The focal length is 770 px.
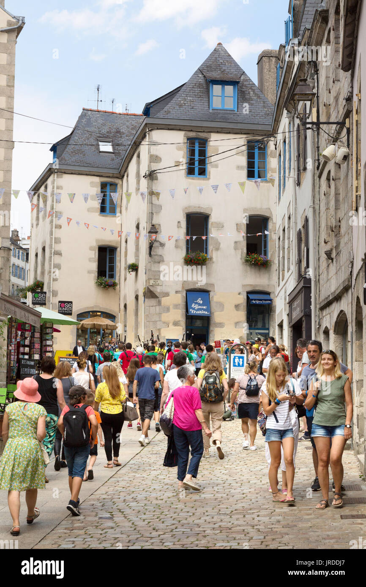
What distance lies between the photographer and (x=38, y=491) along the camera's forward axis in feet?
30.5

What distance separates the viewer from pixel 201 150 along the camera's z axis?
99.8 ft

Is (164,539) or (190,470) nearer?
(164,539)

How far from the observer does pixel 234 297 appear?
29.8 meters

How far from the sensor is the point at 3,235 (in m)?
18.2

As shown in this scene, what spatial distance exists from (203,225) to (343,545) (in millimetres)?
24919

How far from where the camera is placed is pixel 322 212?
1627 cm

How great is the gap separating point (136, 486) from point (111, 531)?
2.70 metres

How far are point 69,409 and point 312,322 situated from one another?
1009cm

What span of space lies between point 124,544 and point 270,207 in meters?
25.1

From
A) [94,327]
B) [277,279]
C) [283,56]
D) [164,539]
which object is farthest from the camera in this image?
[94,327]

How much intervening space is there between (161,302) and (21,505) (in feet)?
67.5

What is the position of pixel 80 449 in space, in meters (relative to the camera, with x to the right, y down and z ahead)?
(-1.09, 1.65, 8.11)

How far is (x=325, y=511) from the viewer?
775cm

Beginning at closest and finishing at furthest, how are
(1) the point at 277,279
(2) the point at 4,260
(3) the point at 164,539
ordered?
(3) the point at 164,539 < (2) the point at 4,260 < (1) the point at 277,279

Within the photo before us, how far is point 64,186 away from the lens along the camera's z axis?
1422 inches

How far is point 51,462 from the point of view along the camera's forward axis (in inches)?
470

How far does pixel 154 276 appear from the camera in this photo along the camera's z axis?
29047 millimetres

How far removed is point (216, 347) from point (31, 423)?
17976 mm

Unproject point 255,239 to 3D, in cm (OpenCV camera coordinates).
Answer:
(294, -217, 3086)

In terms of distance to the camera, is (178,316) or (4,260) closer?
(4,260)

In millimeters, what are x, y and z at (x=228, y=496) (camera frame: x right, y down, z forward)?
(522, 2340, 8805)

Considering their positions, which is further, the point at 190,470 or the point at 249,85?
the point at 249,85
